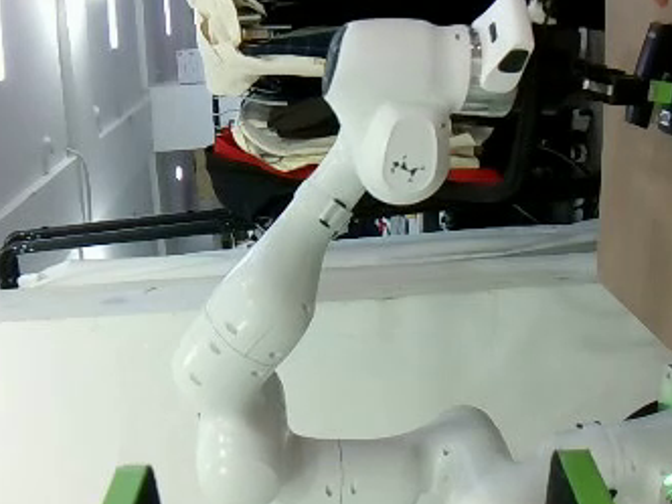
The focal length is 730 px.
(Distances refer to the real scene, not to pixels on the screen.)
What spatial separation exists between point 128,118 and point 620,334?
3.905 meters

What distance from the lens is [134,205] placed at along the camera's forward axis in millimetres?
5065

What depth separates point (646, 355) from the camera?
6.915 ft

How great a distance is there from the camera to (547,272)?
2.087 metres

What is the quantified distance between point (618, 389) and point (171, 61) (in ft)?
15.618

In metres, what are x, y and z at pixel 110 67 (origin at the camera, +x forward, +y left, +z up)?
(4.530, 1.469, 1.200)

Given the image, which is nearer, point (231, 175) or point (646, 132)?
point (646, 132)

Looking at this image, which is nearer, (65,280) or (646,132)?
(646,132)

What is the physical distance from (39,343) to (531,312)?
52.12 inches

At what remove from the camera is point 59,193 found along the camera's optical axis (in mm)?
3542

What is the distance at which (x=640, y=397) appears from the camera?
2.159 m

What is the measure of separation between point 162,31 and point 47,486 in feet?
14.770

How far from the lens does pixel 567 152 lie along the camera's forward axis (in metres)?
2.861

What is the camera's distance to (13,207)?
115.10 inches

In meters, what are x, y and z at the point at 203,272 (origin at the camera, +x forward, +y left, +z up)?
(2.128, 0.388, -0.059)

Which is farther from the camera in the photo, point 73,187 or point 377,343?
point 73,187

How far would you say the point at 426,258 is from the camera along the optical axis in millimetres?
2229
